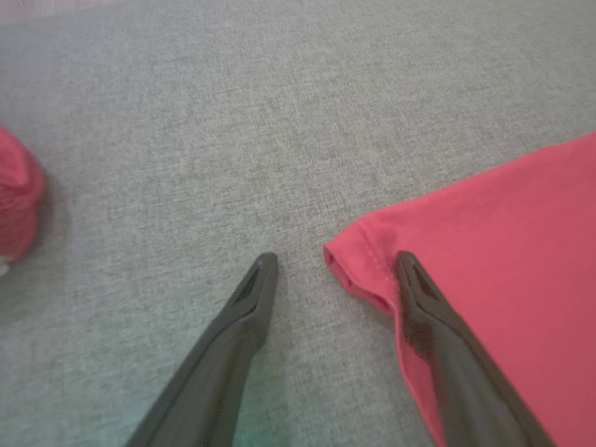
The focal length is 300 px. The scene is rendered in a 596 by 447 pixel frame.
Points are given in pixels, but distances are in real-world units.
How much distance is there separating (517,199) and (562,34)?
132 millimetres

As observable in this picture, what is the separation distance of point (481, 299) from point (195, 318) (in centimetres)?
9.0

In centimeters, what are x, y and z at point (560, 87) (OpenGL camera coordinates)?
(13.1, 6.9, -13.6)

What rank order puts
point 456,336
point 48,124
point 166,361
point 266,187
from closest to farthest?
point 456,336 → point 166,361 → point 266,187 → point 48,124

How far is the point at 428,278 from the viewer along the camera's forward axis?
0.09m

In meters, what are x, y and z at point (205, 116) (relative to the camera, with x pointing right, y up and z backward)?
(-0.037, 0.044, -0.130)

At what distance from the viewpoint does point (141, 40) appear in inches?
6.34

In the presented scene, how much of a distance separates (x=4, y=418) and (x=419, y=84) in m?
0.19

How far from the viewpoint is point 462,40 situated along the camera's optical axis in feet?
0.49

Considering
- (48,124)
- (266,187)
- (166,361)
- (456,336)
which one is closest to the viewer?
(456,336)

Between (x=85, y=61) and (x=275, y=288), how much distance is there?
0.482 ft

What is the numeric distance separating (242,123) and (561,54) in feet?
0.57

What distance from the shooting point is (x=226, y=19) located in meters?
0.17

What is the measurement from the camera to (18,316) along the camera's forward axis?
0.10 meters

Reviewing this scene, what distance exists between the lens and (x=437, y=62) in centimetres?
14.2

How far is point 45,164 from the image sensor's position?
122mm

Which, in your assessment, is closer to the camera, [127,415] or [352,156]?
[127,415]

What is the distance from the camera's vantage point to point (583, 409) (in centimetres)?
7.4

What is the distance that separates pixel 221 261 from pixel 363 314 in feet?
0.16

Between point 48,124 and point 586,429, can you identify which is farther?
point 48,124

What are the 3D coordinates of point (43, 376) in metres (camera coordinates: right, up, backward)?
(-0.071, -0.043, -0.088)

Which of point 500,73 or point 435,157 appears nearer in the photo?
point 435,157

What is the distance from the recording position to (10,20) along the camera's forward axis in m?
0.19
